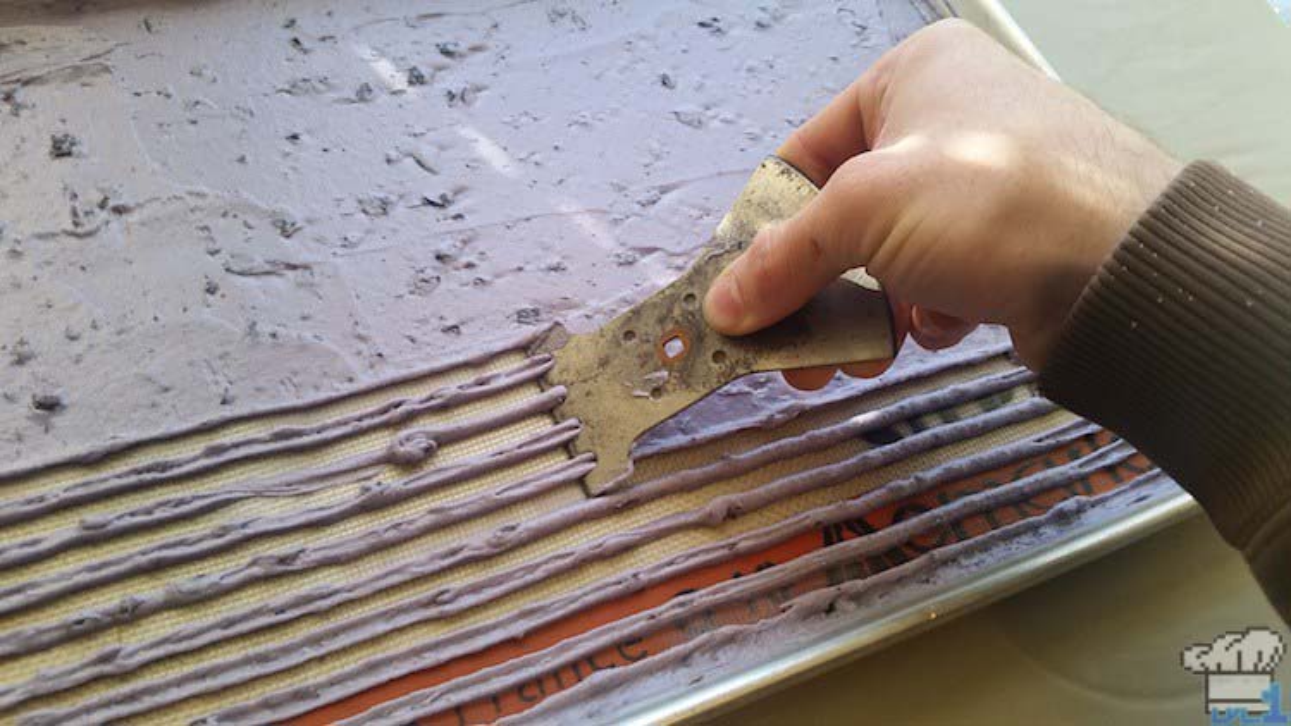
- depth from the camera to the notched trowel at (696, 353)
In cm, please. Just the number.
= 48.3
